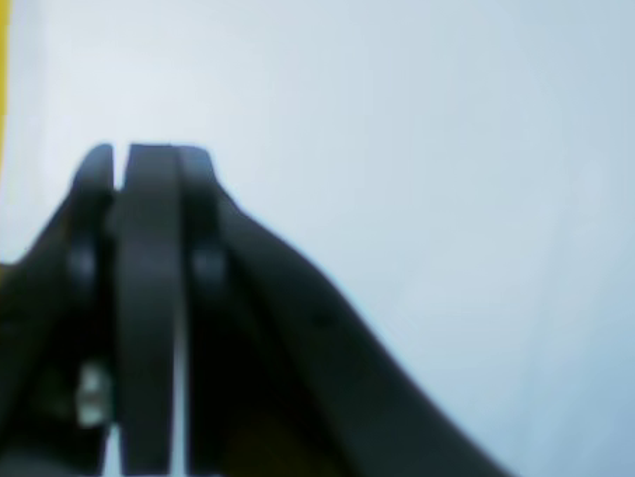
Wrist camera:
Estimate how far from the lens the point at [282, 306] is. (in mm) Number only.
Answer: 85
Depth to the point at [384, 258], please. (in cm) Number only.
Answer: 20.8
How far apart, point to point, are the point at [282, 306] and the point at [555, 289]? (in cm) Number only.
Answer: 16.3
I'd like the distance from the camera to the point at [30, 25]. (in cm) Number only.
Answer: 16.8
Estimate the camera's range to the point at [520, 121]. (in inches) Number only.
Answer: 9.1
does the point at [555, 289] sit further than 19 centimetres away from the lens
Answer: Yes
